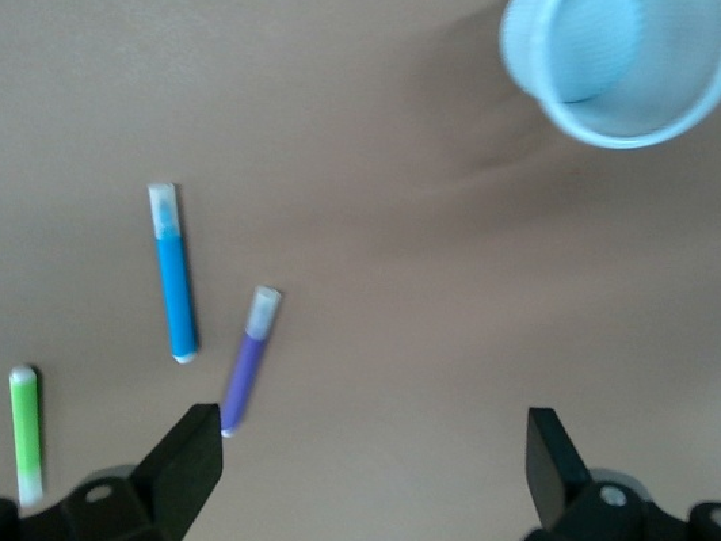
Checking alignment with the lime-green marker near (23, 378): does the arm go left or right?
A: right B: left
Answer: B
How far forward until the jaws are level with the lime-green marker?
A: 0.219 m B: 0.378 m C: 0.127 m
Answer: A
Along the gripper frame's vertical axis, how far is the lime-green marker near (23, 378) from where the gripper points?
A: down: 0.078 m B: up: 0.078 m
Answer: A
